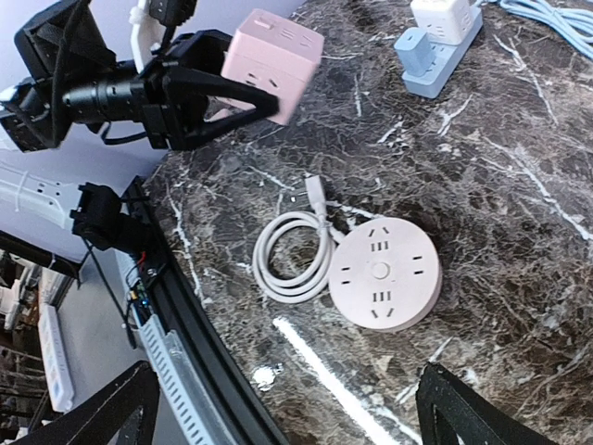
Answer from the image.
If the wrist camera rolled 180 degrees about its lens axis, on which side of the cube near x=271, y=56 would the round strip appear, right or left?
Left.
Which way would a fan aimed from the cube near x=271, y=56 at the round strip push the air, right or left as seen by the camera?
Right.
